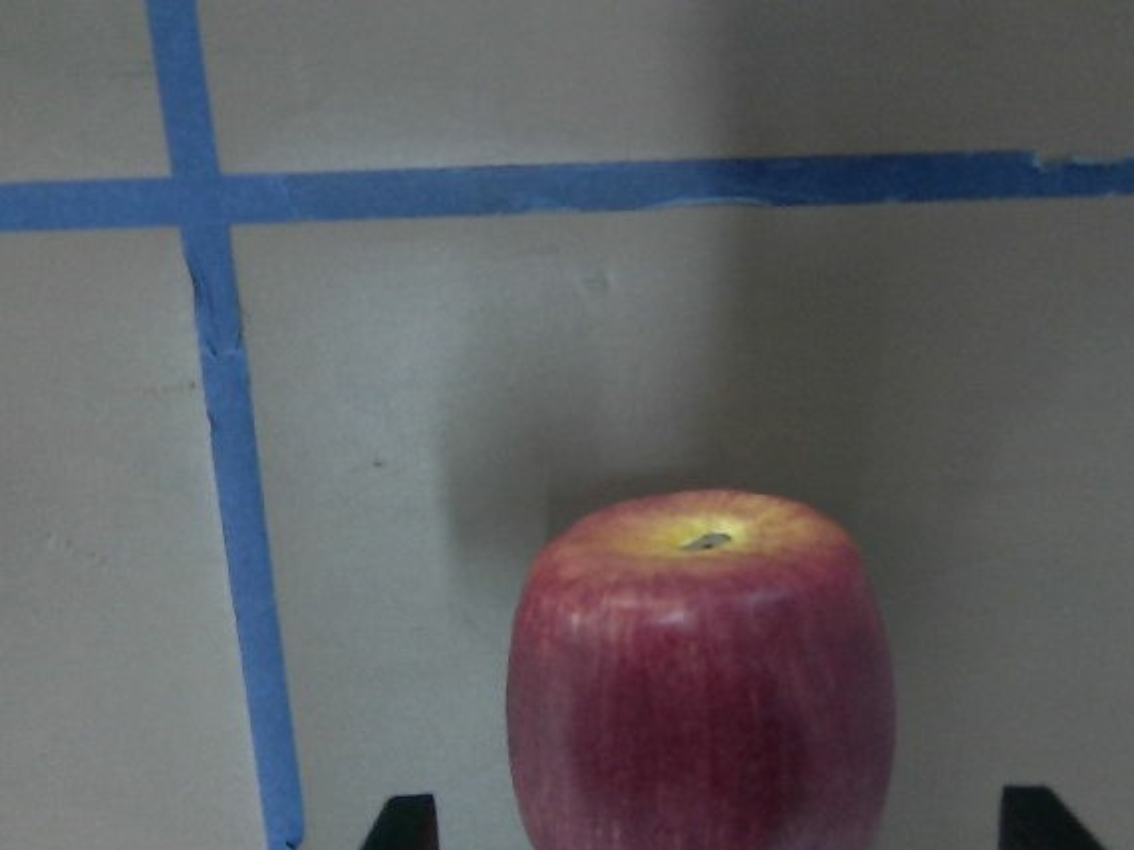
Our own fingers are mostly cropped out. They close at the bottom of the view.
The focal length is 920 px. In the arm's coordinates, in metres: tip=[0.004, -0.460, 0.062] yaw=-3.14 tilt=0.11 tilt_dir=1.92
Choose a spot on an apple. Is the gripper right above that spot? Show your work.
Apple: at (704, 704)
Where the gripper would land: (712, 810)
Offset right in the picture ≈ -0.002 m
Offset up in the picture ≈ 0.023 m
Picture right, in the arm's axes = (cos(yaw), sin(yaw)) = (cos(-3.14), sin(-3.14)) = (-1.000, -0.002)
Picture up, in the arm's axes = (-sin(yaw), cos(yaw)) = (0.002, -1.000)
Move = offset right * picture right + offset up * picture up = -0.002 * (-1.000, -0.002) + 0.023 * (0.002, -1.000) = (0.002, -0.023) m
New position = tip + move = (0.004, -0.460) + (0.002, -0.023) = (0.006, -0.483) m
Length of the move = sqrt(0.002^2 + (-0.023)^2) = 0.023 m
Lined up (within 0.02 m)? 0.023 >= 0.02, so no
